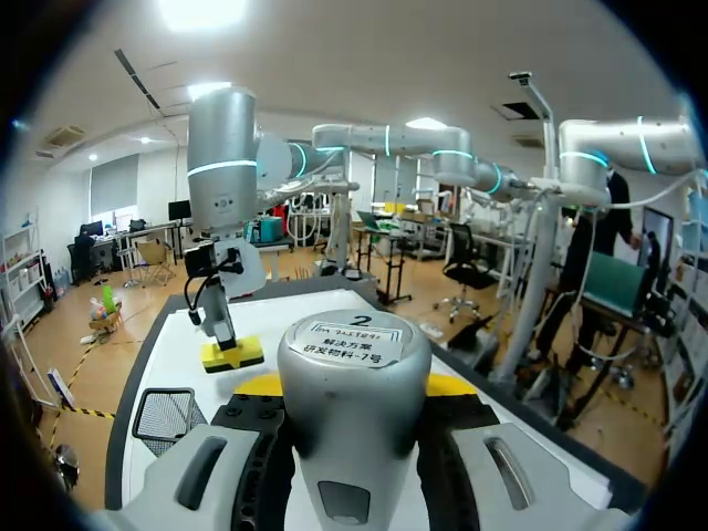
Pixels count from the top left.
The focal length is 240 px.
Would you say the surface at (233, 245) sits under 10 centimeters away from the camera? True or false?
false
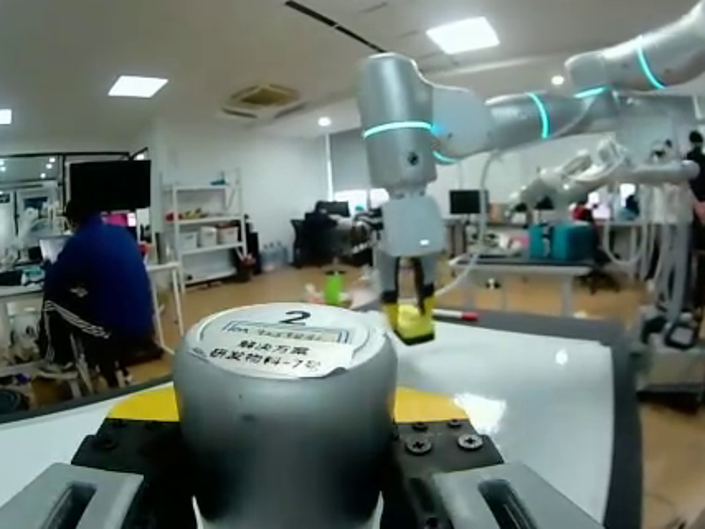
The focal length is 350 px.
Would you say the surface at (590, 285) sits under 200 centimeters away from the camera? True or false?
false
